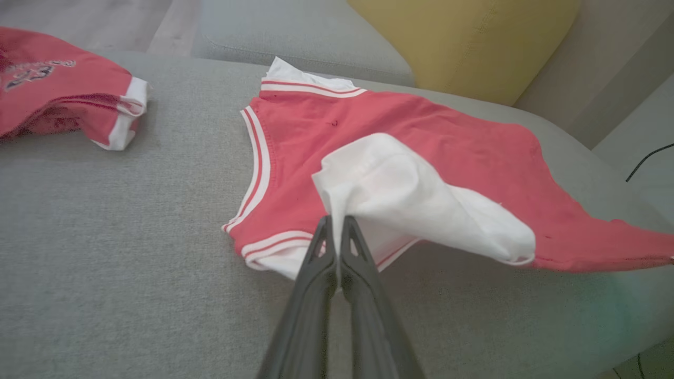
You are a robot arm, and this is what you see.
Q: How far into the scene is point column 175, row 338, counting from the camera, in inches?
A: ~6.0 inches.
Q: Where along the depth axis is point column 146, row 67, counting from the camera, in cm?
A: ~32.1 centimeters.
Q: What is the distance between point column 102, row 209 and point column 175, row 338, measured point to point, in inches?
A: ~4.4 inches.
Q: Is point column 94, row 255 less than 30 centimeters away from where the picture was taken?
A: Yep.
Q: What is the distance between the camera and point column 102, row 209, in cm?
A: ~18.3 centimeters.
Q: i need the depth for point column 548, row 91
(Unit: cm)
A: ~72.3 centimeters.
